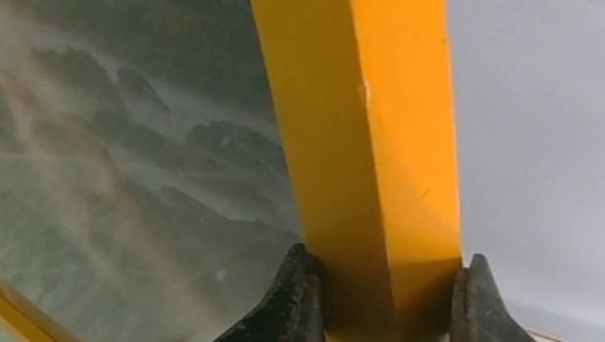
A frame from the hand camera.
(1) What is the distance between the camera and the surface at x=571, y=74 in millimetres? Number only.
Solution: 642
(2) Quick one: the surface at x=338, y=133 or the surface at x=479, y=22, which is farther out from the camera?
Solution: surface at x=479, y=22
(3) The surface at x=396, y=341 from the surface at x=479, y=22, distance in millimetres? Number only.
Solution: 616
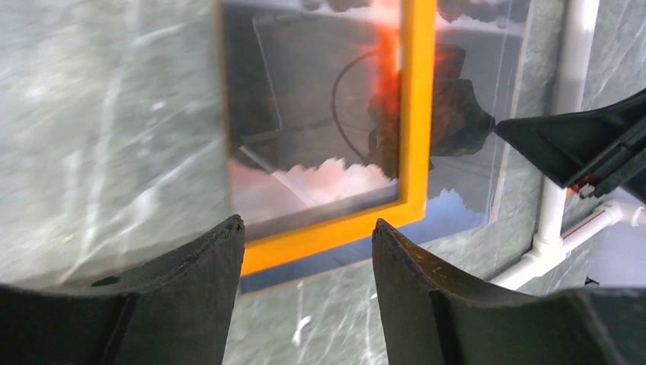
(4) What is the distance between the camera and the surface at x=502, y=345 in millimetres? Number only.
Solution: 48
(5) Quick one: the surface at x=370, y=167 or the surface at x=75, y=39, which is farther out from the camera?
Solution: surface at x=370, y=167
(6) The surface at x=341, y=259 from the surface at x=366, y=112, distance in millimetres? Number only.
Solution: 134
